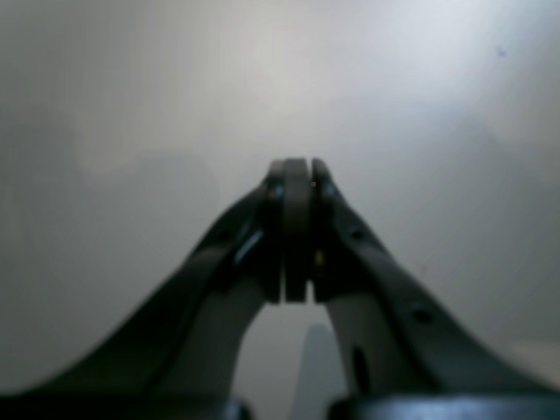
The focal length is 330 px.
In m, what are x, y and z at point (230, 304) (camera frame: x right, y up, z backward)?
(-0.012, -0.022, -0.078)

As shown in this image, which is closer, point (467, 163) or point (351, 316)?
point (351, 316)

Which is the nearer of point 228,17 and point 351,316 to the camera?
point 351,316

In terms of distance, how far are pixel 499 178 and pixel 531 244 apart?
3.9 cm

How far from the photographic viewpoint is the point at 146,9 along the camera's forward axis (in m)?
0.235

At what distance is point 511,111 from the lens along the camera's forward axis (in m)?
0.184

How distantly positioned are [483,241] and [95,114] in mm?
247

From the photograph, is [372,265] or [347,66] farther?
[347,66]

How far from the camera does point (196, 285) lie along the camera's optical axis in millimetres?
68

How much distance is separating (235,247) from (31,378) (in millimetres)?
187

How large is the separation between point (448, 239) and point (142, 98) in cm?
20.5

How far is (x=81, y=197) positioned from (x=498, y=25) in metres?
0.278

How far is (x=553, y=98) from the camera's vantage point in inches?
7.18

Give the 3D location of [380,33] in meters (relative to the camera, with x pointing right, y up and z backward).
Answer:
(0.064, 0.112, -0.206)

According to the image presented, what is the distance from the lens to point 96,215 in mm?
205

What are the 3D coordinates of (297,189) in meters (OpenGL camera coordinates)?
(0.005, 0.006, -0.102)

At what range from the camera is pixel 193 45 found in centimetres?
22.3

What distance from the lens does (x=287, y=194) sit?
101 millimetres

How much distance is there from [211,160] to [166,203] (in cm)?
3.7

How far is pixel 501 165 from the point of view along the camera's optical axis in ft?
0.584

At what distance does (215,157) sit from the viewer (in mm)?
203
